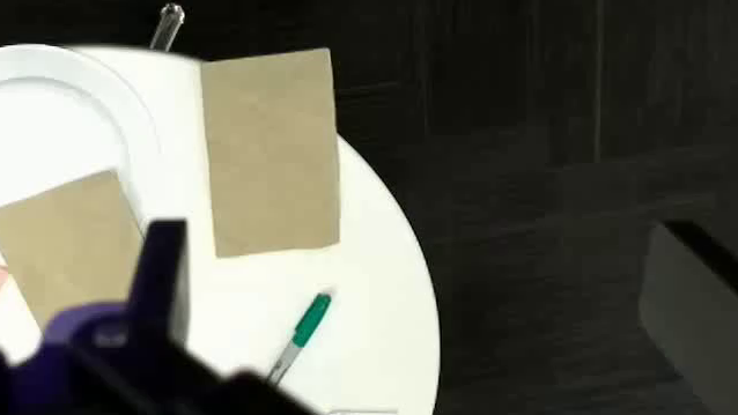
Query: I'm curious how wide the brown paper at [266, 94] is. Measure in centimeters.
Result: 10.3
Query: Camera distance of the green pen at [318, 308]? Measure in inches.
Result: 28.6
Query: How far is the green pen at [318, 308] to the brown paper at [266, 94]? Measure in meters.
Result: 0.195
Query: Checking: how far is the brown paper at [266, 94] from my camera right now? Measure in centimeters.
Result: 66.0
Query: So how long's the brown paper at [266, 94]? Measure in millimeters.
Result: 161
